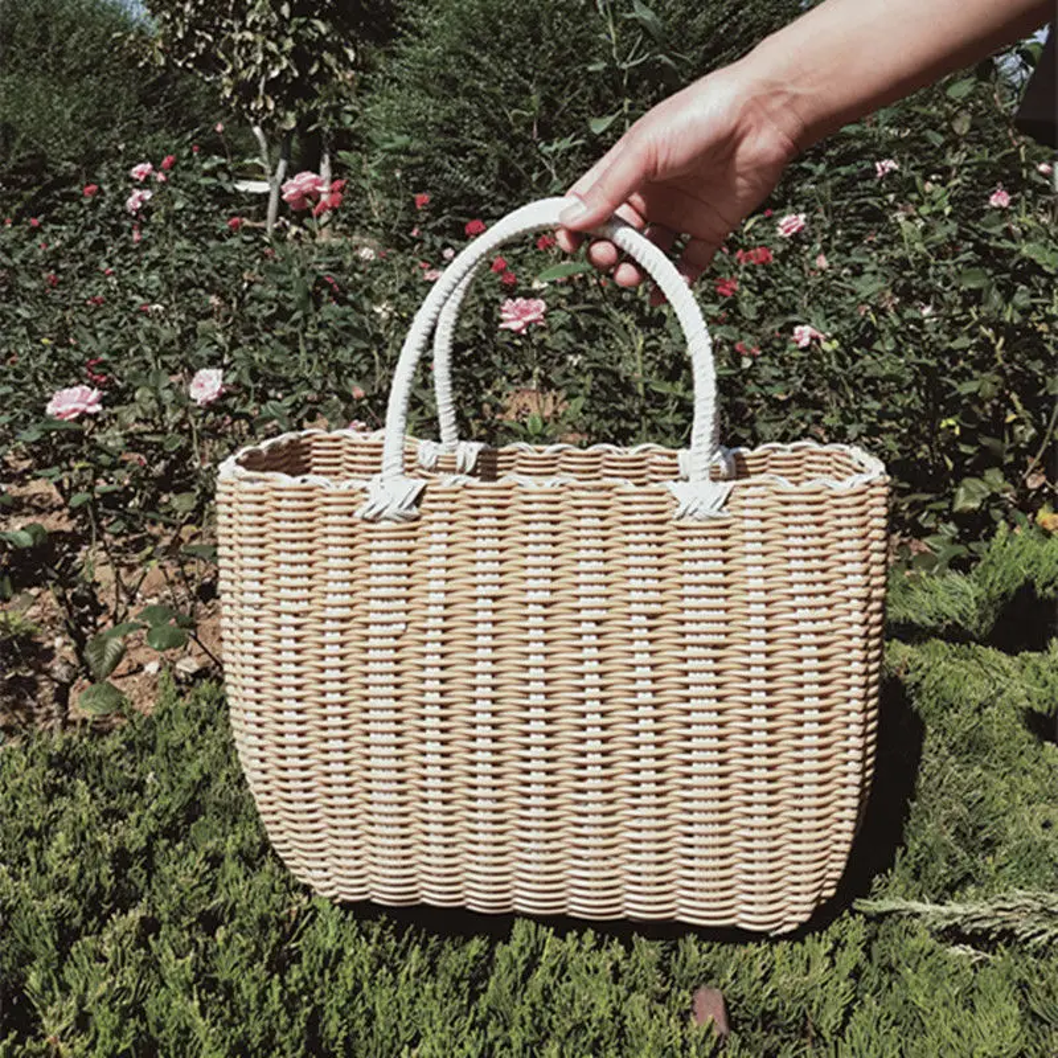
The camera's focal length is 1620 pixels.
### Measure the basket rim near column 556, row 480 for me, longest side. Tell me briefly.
Roughly 0.317 meters.

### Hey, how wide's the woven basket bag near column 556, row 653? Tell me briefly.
Close to 0.326 meters.

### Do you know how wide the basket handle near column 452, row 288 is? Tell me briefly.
About 0.154 meters.

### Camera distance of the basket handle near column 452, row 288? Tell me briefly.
About 0.812 meters.

